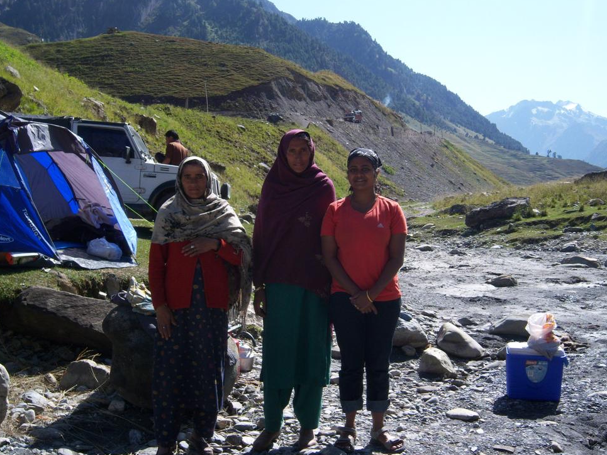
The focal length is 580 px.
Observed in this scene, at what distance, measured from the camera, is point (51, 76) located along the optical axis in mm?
20071

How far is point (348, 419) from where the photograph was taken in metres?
3.61

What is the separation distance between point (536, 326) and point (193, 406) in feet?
8.48

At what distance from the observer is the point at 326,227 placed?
3445 mm

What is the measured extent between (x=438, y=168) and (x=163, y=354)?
58.0 m

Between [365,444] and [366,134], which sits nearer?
[365,444]

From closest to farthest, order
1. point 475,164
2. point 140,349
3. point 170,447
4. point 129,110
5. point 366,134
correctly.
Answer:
point 170,447 → point 140,349 → point 129,110 → point 366,134 → point 475,164

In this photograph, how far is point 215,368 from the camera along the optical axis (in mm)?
3517

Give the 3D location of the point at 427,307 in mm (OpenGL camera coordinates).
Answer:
(1769, -1145, -8276)

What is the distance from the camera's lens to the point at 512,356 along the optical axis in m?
4.36

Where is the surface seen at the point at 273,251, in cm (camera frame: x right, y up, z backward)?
(-18, -14, -347)

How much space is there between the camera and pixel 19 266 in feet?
19.8

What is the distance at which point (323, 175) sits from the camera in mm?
3574

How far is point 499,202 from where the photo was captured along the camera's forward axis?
56.8 ft

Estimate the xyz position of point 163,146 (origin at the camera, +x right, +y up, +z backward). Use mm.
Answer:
(-5061, 2953, -21045)

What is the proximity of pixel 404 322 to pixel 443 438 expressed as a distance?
2264mm

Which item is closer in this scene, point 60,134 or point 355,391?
point 355,391

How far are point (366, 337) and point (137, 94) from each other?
142 ft

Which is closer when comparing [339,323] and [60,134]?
[339,323]

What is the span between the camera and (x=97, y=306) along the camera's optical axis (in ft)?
17.2

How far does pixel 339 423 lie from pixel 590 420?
1.71m

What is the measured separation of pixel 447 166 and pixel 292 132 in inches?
2402

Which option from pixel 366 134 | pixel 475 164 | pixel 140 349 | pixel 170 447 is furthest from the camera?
pixel 475 164
